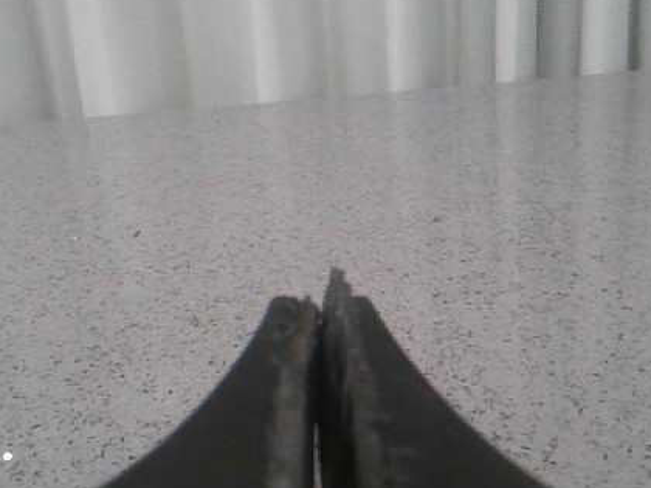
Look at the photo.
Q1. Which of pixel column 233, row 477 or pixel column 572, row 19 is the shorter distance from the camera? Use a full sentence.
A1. Looking at pixel column 233, row 477 and pixel column 572, row 19, the camera sits closer to pixel column 233, row 477.

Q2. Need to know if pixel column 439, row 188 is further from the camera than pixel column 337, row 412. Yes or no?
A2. yes

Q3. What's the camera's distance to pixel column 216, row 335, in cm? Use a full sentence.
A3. The range from the camera to pixel column 216, row 335 is 33.9 centimetres.

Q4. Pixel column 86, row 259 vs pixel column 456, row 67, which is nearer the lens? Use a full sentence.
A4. Pixel column 86, row 259 and pixel column 456, row 67 differ in depth, and the closer of them is pixel column 86, row 259.

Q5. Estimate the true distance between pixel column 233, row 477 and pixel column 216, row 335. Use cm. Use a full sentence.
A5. The straight-line distance between pixel column 233, row 477 and pixel column 216, row 335 is 27.2 centimetres.

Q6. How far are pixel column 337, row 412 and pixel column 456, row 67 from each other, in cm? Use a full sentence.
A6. A straight line from pixel column 337, row 412 to pixel column 456, row 67 would be 70.8 centimetres long.

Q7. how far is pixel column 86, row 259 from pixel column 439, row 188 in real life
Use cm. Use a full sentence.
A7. distance from pixel column 439, row 188 to pixel column 86, row 259 is roughly 22.0 centimetres

